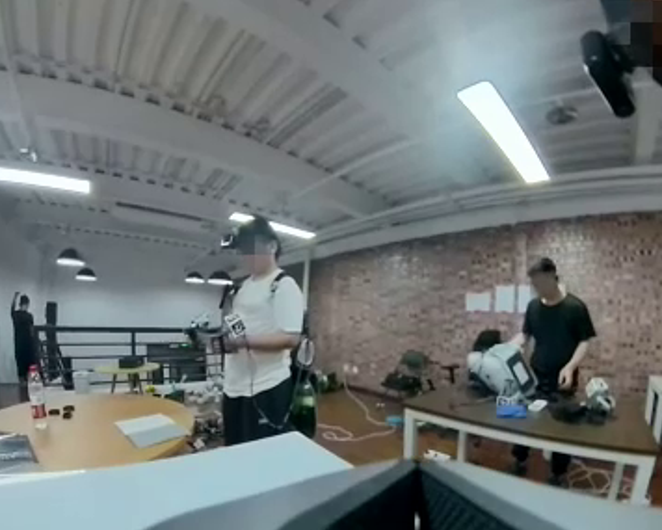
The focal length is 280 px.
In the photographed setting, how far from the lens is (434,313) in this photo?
10.143 ft

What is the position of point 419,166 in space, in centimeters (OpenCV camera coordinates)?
(90.0, -109.0, 293.4)

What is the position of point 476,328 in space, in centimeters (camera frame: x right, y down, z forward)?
(153.0, 64.0, 264.4)

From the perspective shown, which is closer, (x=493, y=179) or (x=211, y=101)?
(x=211, y=101)

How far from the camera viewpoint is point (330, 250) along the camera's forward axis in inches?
189.89

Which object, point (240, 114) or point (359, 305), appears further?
point (359, 305)

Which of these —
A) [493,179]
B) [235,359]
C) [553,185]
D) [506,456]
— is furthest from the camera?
[493,179]

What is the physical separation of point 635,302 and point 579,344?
46.99 inches

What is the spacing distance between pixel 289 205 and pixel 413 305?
2.240 meters

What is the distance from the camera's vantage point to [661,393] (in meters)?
0.937

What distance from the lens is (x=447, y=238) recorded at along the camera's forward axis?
10.399 feet

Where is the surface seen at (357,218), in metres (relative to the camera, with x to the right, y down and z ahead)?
(0.340, -0.616, 3.765)

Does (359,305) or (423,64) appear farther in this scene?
(359,305)

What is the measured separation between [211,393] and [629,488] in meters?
4.273

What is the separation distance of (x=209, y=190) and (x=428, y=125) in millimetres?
2990

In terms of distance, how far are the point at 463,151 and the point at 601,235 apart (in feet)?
5.022

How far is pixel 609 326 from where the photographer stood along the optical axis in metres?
1.642

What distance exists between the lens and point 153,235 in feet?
15.178

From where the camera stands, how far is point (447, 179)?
3076mm

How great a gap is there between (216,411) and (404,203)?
11.516 ft

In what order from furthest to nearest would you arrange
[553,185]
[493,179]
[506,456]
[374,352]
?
[374,352] > [493,179] > [553,185] > [506,456]

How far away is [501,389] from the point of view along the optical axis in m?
1.117

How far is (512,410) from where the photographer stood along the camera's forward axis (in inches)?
35.77
